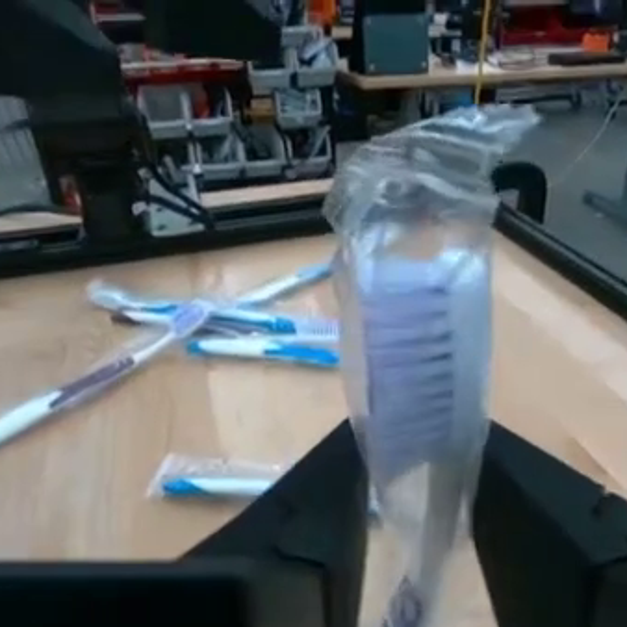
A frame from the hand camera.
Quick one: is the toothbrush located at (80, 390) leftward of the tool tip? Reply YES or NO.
YES
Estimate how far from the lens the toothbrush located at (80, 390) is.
0.370 m
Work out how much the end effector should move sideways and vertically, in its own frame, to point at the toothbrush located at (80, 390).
left 0.183 m; down 0.106 m
